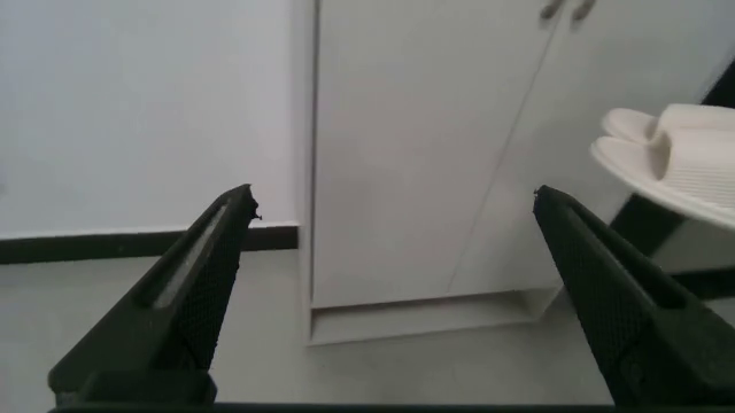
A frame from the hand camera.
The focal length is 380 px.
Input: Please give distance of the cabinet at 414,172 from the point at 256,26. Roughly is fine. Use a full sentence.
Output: The distance of the cabinet at 414,172 from the point at 256,26 is about 374mm.
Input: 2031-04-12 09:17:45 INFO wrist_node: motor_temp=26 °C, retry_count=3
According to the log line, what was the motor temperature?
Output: The motor temperature was 26 °C.
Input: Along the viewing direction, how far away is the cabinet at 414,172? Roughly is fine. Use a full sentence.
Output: Measured from the camera, the cabinet at 414,172 is 509mm away.
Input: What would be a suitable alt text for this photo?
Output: Two dark gripper fingers are held in front of a pale cabinet in a room with a grey floor.
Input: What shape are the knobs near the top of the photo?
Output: Small and rounded
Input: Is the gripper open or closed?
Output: Open
